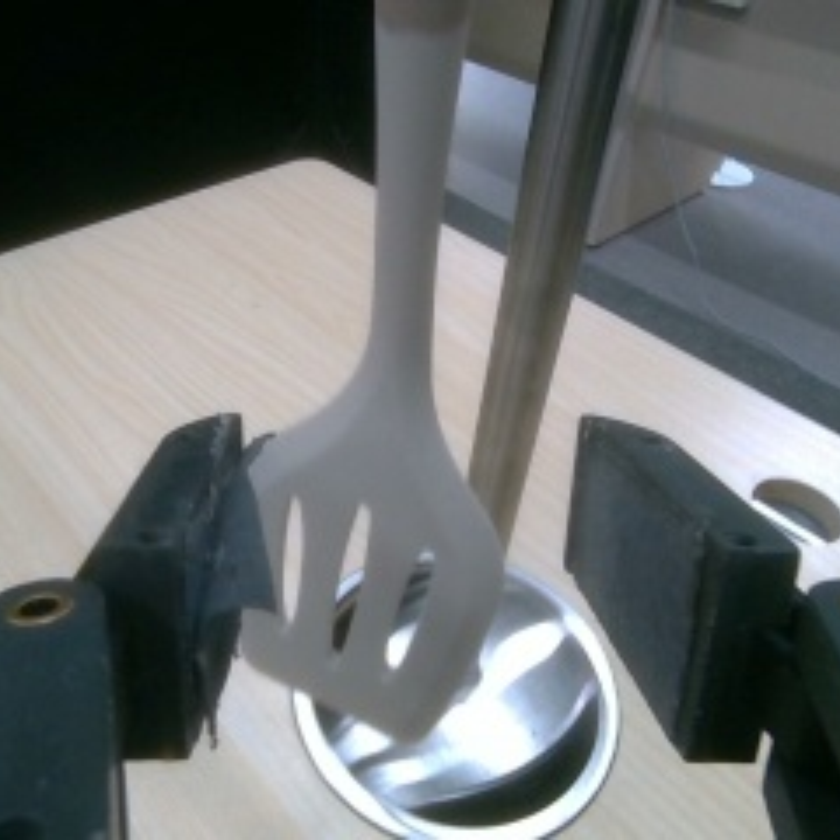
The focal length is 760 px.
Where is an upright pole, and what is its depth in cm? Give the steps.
Pixel: (537, 264)
Edge pixels: (509, 258), (574, 273)
Size in the image = sqrt((574 - 509)^2 + (273 - 258)^2) = 67 px
Real size: about 1.7 cm
Distance = focal length * real size / size in the image = 760 * 1.7 / 67 = 19.3 cm
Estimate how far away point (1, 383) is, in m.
0.488
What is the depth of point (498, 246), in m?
2.134
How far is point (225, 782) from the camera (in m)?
0.314
